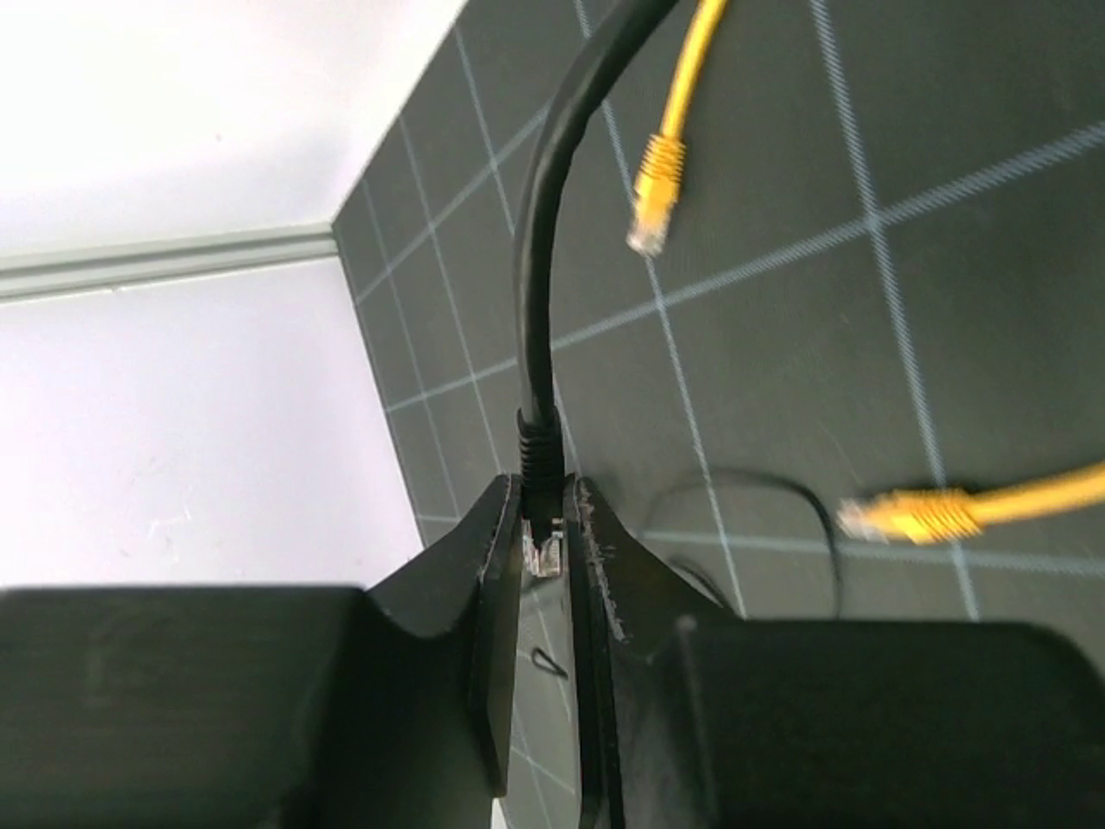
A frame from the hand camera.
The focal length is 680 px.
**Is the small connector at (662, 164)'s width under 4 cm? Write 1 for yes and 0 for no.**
1

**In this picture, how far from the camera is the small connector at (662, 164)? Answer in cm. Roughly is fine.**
around 26 cm

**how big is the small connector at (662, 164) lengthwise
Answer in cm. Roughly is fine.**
around 5 cm

